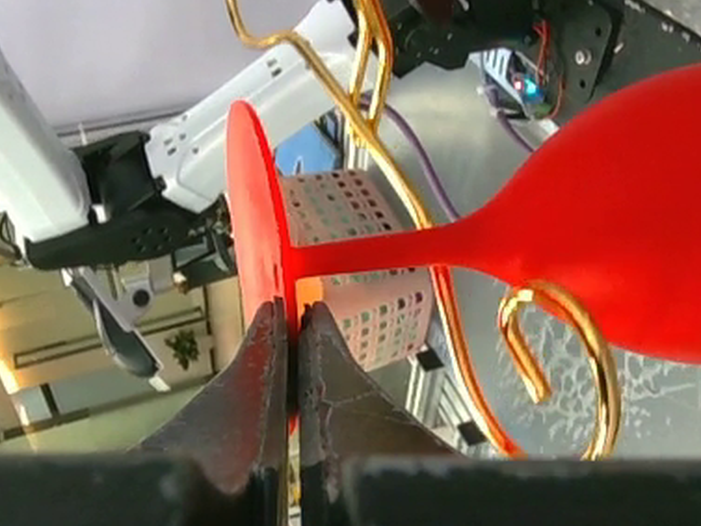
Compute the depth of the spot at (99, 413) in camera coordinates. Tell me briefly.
The spot at (99, 413) sits about 524.5 centimeters away.
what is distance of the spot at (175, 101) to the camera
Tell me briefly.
I'd estimate 85.4 centimeters.
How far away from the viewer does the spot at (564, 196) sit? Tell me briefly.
Estimated at 16.6 centimeters.
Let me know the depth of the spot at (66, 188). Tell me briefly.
It's roughly 50.9 centimeters from the lens.
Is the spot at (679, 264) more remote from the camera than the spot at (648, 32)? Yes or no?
no
